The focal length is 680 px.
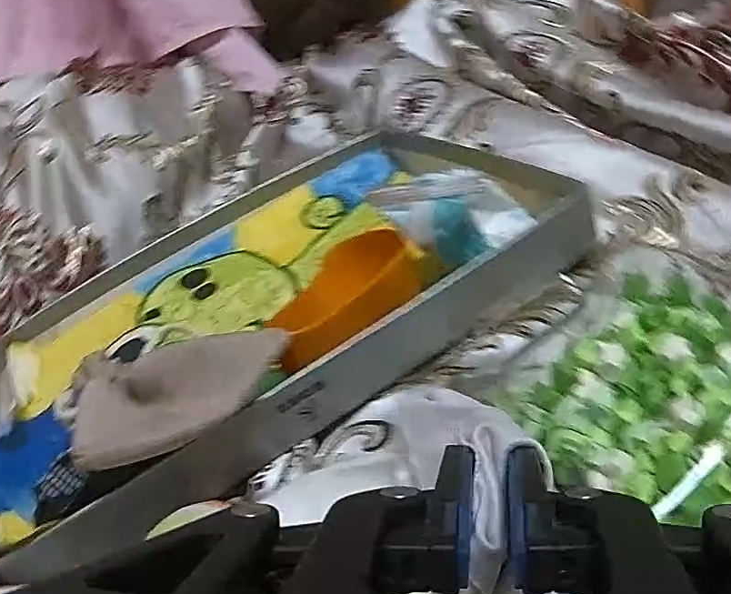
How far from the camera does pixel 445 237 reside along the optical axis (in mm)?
339

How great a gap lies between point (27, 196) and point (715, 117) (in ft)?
1.64

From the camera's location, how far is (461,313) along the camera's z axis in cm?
31.7

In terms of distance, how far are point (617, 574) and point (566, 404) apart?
14.9cm

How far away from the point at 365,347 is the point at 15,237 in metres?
0.34

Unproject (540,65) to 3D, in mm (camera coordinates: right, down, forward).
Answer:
(124, -171, 471)

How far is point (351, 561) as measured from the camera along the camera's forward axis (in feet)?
0.28

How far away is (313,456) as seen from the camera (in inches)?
11.59

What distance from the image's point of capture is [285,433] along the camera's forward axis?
0.969 feet

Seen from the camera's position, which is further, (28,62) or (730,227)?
(28,62)

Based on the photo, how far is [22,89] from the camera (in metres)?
0.59

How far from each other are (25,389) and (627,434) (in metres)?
0.39

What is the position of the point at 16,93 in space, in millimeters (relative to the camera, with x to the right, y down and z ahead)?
(-349, -194, 585)

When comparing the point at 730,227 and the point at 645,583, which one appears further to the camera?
the point at 730,227

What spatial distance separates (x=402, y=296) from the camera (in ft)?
1.09

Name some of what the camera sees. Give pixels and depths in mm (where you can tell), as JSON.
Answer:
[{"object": "beige cloth", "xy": [165, 394], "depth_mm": 290}, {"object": "white cloth", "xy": [494, 439]}, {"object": "orange cup", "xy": [355, 303], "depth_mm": 314}, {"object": "grey shallow box", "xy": [483, 285], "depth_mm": 318}]

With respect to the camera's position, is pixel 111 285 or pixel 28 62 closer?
pixel 111 285

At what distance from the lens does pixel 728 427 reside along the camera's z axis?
0.18 metres
